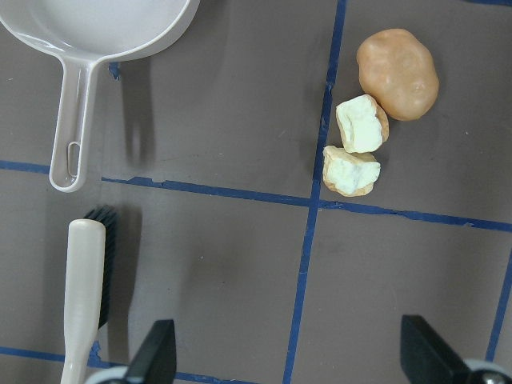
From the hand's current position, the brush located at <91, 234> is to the left.
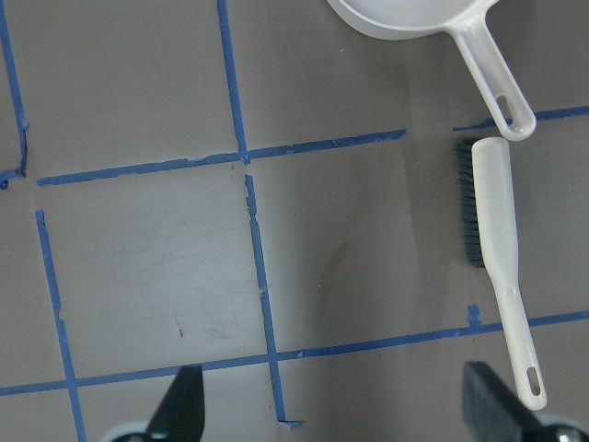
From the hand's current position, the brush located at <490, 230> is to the right.
